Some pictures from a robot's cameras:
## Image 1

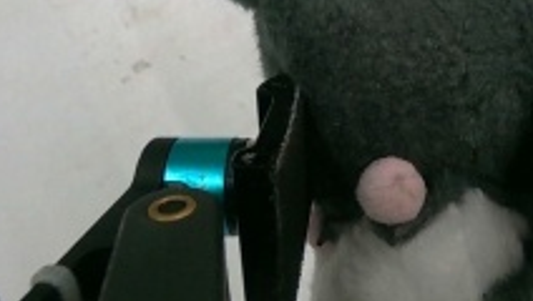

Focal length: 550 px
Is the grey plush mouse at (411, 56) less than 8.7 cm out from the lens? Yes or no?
yes

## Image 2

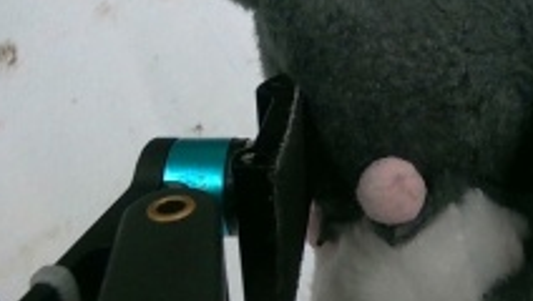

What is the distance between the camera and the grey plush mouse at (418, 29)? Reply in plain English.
The grey plush mouse at (418, 29) has a depth from the camera of 7.0 cm.

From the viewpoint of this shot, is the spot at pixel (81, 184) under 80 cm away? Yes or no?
yes

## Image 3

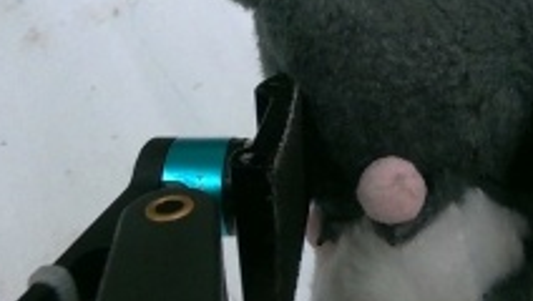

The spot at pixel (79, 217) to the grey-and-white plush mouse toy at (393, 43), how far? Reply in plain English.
The real-world distance between the spot at pixel (79, 217) and the grey-and-white plush mouse toy at (393, 43) is approximately 28.6 cm.

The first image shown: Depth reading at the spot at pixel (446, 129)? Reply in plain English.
The depth of the spot at pixel (446, 129) is 7.0 cm.

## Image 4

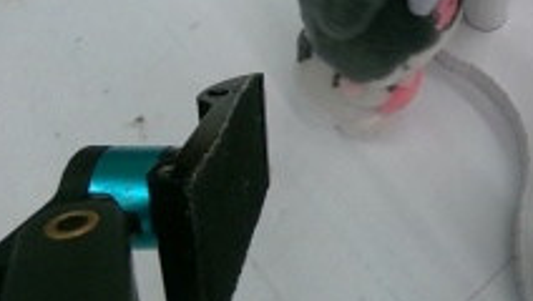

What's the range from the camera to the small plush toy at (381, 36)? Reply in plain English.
Measured from the camera, the small plush toy at (381, 36) is 17.6 cm away.

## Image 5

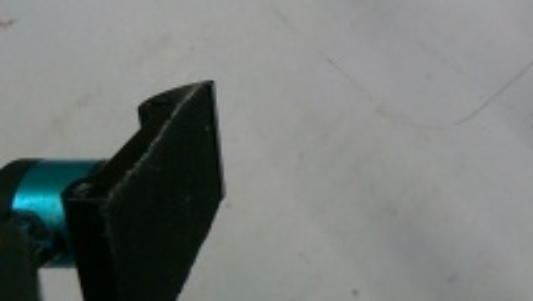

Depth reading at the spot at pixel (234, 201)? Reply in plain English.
In camera coordinates, the spot at pixel (234, 201) has a depth of 24.7 cm.

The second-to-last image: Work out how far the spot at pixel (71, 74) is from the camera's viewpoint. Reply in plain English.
From where the picture was taken, the spot at pixel (71, 74) is about 30.4 cm away.

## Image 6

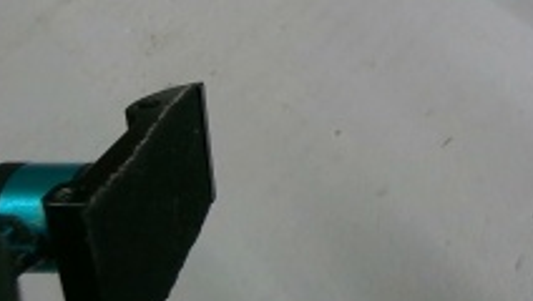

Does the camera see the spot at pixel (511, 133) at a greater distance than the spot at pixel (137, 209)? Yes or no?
yes

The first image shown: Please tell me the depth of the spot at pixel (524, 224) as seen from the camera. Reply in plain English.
Measured from the camera, the spot at pixel (524, 224) is 7.7 cm away.

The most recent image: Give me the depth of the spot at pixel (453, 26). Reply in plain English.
Seen from the camera, the spot at pixel (453, 26) lies at a depth of 23.0 cm.

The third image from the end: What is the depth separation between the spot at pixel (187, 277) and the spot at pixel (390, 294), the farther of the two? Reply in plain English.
Taking the spot at pixel (187, 277) as the reference, the spot at pixel (390, 294) is farther away by 15.4 cm.

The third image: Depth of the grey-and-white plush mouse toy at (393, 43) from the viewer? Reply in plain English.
The scene depth at the grey-and-white plush mouse toy at (393, 43) is 7.0 cm.

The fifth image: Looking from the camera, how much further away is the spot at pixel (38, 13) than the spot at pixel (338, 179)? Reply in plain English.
The spot at pixel (38, 13) is farther from the camera than the spot at pixel (338, 179) by 10.7 cm.

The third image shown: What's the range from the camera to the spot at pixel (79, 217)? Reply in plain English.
The estimated depth of the spot at pixel (79, 217) from the camera is 32.6 cm.

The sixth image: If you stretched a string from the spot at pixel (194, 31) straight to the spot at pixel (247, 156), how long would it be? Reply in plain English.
The segment joining the spot at pixel (194, 31) and the spot at pixel (247, 156) has a length of 7.6 cm.

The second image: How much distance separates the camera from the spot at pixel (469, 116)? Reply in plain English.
The estimated depth of the spot at pixel (469, 116) from the camera is 7.1 cm.

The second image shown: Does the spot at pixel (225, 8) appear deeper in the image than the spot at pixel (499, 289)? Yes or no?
yes

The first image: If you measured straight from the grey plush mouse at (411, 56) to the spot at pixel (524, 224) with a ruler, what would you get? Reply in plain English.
Measured in 3D, the distance from the grey plush mouse at (411, 56) to the spot at pixel (524, 224) is 3.1 cm.

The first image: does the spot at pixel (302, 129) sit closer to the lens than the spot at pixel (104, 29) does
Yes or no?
yes

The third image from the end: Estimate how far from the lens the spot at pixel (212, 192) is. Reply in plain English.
The z-distance from the camera to the spot at pixel (212, 192) is 8.0 cm.

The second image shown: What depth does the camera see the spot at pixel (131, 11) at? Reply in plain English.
From the lens, the spot at pixel (131, 11) is about 40.4 cm away.

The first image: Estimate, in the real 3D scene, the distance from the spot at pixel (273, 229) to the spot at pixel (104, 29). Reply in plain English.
The actual distance between the spot at pixel (273, 229) and the spot at pixel (104, 29) is close to 24.4 cm.

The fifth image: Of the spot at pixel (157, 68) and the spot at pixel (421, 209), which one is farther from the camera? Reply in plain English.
Seen from the camera, of the spot at pixel (421, 209) and the spot at pixel (157, 68) the further one is the spot at pixel (157, 68).

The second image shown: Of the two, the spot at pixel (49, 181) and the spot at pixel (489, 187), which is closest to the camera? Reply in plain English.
Of the spot at pixel (49, 181) and the spot at pixel (489, 187), the camera is closer to the spot at pixel (489, 187).

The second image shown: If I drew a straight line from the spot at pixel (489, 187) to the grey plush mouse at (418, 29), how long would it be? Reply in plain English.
The distance of the spot at pixel (489, 187) from the grey plush mouse at (418, 29) is about 2.5 cm.

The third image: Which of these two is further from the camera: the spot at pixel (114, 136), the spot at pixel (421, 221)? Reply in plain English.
Comparing the spot at pixel (421, 221) and the spot at pixel (114, 136), the more distant object is the spot at pixel (114, 136).

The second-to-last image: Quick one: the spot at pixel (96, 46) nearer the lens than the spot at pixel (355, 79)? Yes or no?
no

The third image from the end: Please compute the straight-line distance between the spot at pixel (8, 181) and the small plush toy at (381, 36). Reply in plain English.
distance from the spot at pixel (8, 181) to the small plush toy at (381, 36) is roughly 20.7 cm

